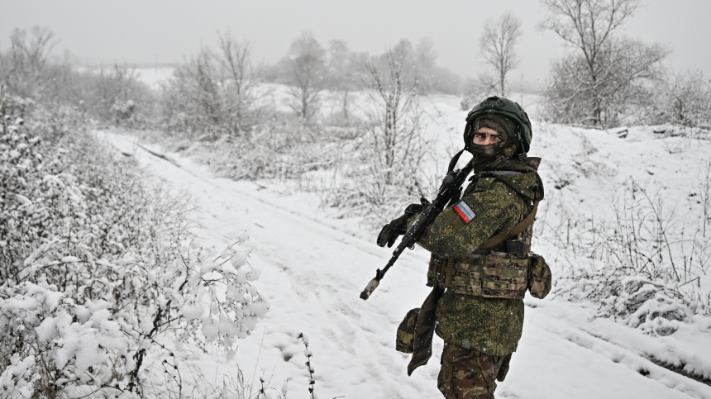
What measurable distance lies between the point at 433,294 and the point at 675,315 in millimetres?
2937

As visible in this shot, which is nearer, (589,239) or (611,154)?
(589,239)

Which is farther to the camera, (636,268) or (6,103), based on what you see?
(6,103)

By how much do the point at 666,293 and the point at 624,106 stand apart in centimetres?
1409

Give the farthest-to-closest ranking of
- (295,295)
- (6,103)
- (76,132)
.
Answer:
(76,132), (6,103), (295,295)

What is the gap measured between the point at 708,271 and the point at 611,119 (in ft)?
39.9

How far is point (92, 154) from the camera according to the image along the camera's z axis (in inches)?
381

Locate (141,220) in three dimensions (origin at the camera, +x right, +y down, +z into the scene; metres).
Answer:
(-3.24, 0.33, 5.40)

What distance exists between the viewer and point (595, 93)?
1470 centimetres

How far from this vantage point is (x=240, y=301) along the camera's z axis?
2.11 m

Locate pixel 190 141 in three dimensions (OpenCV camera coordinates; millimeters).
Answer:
(-10146, -3560, 21891)

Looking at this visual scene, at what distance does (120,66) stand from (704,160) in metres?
50.6

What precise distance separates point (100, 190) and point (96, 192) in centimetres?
80

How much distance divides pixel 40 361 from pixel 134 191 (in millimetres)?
5677

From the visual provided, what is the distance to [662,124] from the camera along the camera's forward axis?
33.1ft

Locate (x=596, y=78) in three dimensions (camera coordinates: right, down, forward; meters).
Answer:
(10.25, -5.17, 15.14)

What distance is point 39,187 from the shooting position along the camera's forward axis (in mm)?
4375

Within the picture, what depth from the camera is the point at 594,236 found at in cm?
612

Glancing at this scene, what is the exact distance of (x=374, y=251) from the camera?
5.88m

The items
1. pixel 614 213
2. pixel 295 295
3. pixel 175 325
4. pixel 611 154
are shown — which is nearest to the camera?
pixel 175 325

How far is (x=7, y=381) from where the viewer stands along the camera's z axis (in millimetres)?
1745

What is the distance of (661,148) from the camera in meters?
8.80

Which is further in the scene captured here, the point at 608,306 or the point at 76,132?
the point at 76,132
